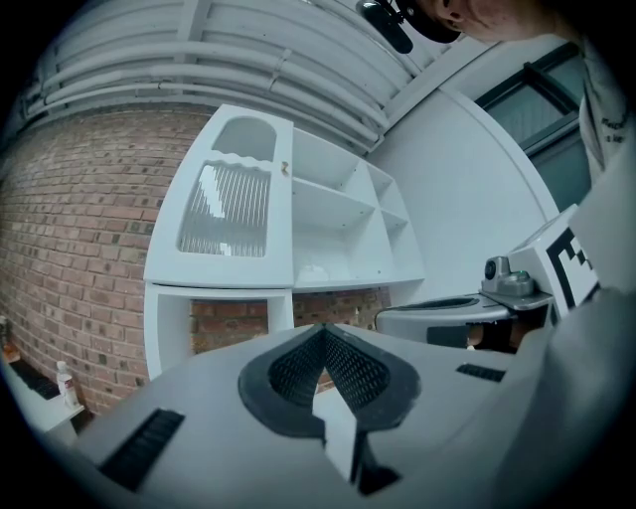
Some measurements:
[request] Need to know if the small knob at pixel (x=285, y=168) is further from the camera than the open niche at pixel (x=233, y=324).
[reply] Nope.
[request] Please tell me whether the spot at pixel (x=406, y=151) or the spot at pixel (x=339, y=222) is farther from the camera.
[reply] The spot at pixel (x=406, y=151).
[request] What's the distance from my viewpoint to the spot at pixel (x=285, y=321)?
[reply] 30.1 cm.
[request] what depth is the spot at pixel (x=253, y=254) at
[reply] 29.3 cm.
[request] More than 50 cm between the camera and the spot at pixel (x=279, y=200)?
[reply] Nope.
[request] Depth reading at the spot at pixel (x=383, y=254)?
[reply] 55.4 cm.
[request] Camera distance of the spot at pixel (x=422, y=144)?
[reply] 87.6 cm.
